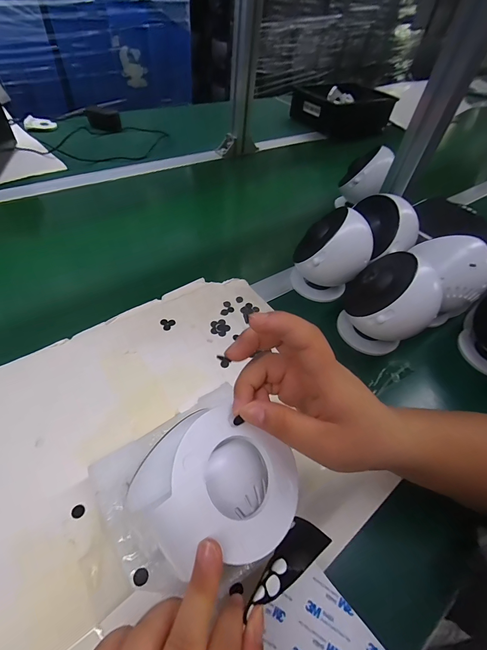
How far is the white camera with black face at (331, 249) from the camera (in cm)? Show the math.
Opposite edges: (362, 217), (298, 293)
Real size ≈ 14.2 cm
Apparent size = √((362 - 298)² + (293 - 217)²) = 99 px
Focal length ≈ 310 px
Depth = focal length × real size / apparent size = 310 × 14.2 / 99 = 44.5 cm
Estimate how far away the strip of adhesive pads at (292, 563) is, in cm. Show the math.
Opposite edges: (308, 521), (245, 623)
Real size ≈ 7.5 cm
Apparent size = √((308 - 245)² + (623 - 521)²) = 120 px
Depth = focal length × real size / apparent size = 310 × 7.5 / 120 = 19.4 cm
